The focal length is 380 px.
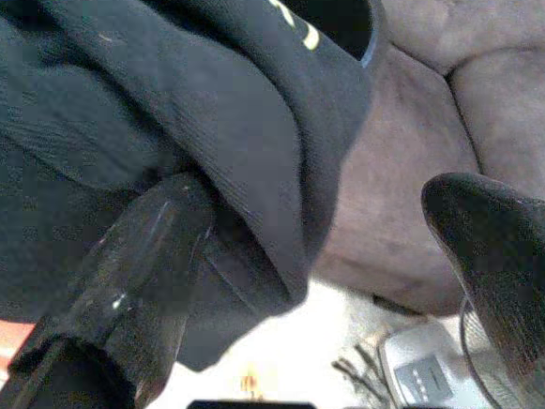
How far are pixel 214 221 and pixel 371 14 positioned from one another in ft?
0.68

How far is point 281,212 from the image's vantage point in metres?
0.10

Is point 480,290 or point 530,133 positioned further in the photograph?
point 530,133

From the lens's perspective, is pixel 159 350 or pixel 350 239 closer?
pixel 159 350

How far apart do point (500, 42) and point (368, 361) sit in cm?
83.3

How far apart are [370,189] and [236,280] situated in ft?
1.80

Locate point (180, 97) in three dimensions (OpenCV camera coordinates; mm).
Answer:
(-19, -22, 79)

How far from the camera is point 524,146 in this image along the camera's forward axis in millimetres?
722

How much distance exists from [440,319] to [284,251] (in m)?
1.06

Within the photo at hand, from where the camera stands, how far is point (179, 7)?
0.10 metres

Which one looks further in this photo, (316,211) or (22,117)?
(316,211)

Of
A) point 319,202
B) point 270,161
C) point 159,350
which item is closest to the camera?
point 159,350

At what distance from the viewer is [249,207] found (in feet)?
0.30

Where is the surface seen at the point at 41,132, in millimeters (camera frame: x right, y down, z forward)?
(-49, -15, 80)

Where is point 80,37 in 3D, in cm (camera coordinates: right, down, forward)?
(-3.9, -3.4, 7.6)

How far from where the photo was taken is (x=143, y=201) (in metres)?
0.07

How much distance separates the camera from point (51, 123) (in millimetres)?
79

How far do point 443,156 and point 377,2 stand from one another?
1.779 ft

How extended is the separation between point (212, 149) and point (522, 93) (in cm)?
94.8

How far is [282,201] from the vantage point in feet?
0.33

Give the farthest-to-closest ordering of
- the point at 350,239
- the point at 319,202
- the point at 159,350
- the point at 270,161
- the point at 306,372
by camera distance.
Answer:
the point at 306,372
the point at 350,239
the point at 319,202
the point at 270,161
the point at 159,350

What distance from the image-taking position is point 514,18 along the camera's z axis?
862 millimetres

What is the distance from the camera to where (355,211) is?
64.0cm
